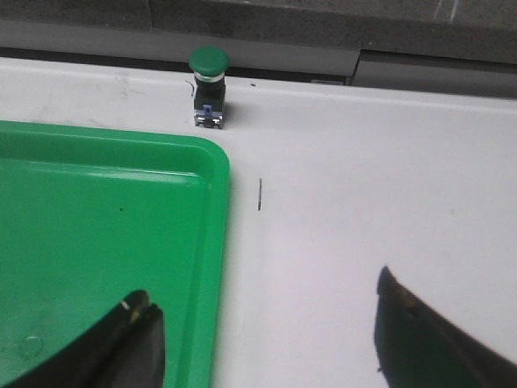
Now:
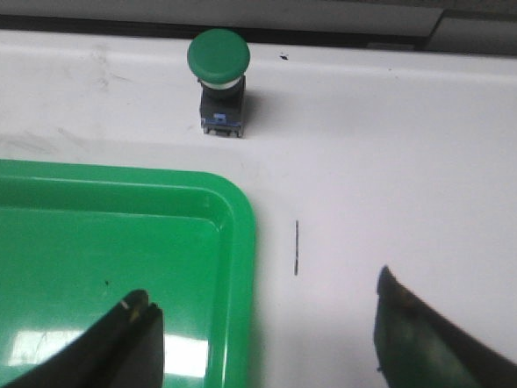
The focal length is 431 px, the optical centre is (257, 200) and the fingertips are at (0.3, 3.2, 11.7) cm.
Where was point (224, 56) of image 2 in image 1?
[211, 57]
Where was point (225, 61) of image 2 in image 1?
[212, 59]
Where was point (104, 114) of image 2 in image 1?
[123, 112]
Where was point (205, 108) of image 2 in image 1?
[198, 100]
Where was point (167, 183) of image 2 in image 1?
[167, 142]
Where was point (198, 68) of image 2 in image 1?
[194, 64]
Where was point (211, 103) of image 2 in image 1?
[202, 96]
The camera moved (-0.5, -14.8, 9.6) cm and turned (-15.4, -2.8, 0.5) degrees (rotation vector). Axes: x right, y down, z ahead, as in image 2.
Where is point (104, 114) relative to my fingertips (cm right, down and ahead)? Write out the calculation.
In image 1: (123, 112)
Lens distortion: small
With the camera's turn undone = (123, 112) rotated by (15.4, 2.8, -0.5) degrees = (133, -15)
Disparity in y = -15 - 114 = -129 px
Pixels from centre = -15 - 200 = -215 px
Depth = (focal length · move down - pixels from centre · move ahead) / disparity = (431 · (-14.8) - (-215) · 9.6) / (-129) = (-6378.8 - (-2064)) / (-129) = -4314.8 / (-129) = 33.4 cm
Right of the camera = (x - centre x) · depth / focal length = (104 - 257) · 33.4 / 431 = -11.9 cm
Down from the camera = (y - centre y) · depth / focal length = (114 - 200) · 33.4 / 431 = -6.7 cm
Offset = (right, down, depth) - fingertips = (-11.9, -6.7, 33.4) - (0.3, 3.2, 11.7) = (-12.2, -9.9, 21.7) cm
Would the fingertips close on that exact spot? no
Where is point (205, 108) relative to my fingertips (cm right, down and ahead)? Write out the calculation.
In image 1: (198, 100)
Lens distortion: small
With the camera's turn undone = (198, 100) rotated by (15.4, 2.8, -0.5) degrees = (213, -32)
Disparity in y = -32 - 108 = -140 px
Pixels from centre = -32 - 200 = -232 px
Depth = (focal length · move down - pixels from centre · move ahead) / disparity = (431 · (-14.8) - (-232) · 9.6) / (-140) = (-6378.8 - (-2227.2)) / (-140) = -4151.6 / (-140) = 29.7 cm
Right of the camera = (x - centre x) · depth / focal length = (205 - 257) · 29.7 / 431 = -3.6 cm
Down from the camera = (y - centre y) · depth / focal length = (108 - 200) · 29.7 / 431 = -6.3 cm
Offset = (right, down, depth) - fingertips = (-3.6, -6.3, 29.7) - (0.3, 3.2, 11.7) = (-3.9, -9.5, 18.0) cm
Would the fingertips close on that exact spot? no
